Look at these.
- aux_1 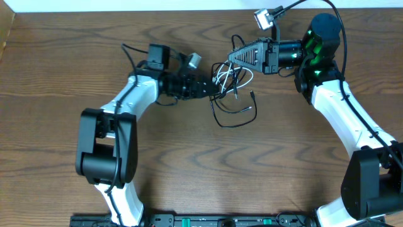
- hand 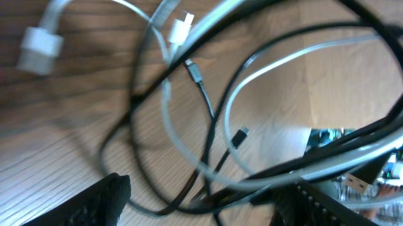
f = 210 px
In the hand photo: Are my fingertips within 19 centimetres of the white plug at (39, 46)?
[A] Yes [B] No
A
